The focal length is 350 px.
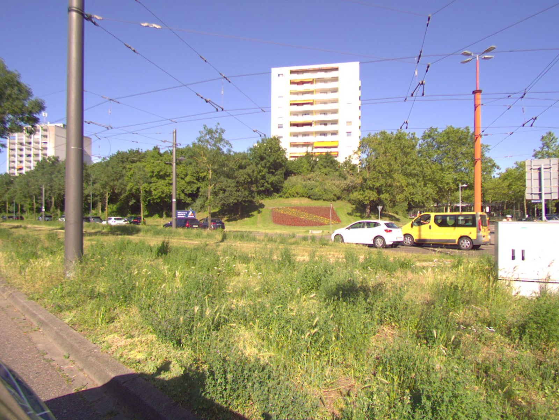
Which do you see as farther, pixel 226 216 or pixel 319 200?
pixel 319 200

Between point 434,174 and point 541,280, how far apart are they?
69057mm

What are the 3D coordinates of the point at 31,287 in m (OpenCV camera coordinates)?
(-4.52, 1.37, 6.54)

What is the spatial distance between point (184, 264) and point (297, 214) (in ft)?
132

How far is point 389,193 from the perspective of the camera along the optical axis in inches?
1793

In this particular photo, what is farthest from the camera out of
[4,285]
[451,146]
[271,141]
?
[451,146]

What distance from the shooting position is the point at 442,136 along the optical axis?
233 ft

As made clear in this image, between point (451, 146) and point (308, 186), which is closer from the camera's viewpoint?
point (308, 186)

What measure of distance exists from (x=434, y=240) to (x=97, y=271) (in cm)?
1666

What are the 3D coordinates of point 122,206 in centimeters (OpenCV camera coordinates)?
(-3209, -66, 7254)

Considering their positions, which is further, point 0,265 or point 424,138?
point 424,138

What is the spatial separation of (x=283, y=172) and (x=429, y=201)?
32703 millimetres

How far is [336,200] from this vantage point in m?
53.2

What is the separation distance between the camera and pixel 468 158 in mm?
67045

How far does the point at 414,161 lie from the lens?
71.3 meters

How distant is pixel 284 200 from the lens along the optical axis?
54.2 m

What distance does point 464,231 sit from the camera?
17.7m

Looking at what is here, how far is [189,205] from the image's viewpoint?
185 ft

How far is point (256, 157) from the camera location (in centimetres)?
5220

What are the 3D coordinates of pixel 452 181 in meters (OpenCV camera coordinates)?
(33.79, -5.50, 67.11)

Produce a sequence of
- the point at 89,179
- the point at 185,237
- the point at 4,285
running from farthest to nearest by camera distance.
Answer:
the point at 89,179 > the point at 185,237 > the point at 4,285

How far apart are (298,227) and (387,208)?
2095cm

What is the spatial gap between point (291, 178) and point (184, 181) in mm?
17163
